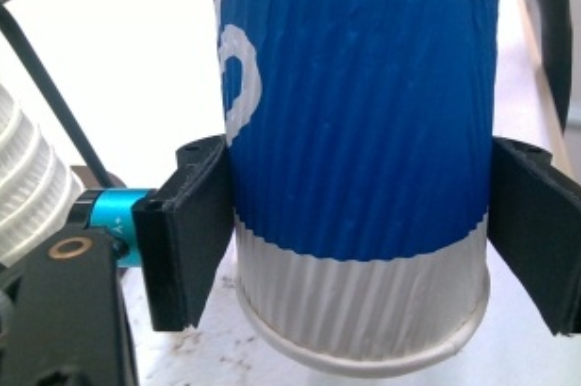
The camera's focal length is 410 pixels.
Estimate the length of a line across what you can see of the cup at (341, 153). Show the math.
True size ≈ 5.4 cm
Opposite edges: (231, 153), (489, 153)
Size in pixels = 489 - 231 = 258 px
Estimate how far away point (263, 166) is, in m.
0.080
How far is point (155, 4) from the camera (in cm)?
41.8
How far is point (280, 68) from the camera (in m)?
0.072
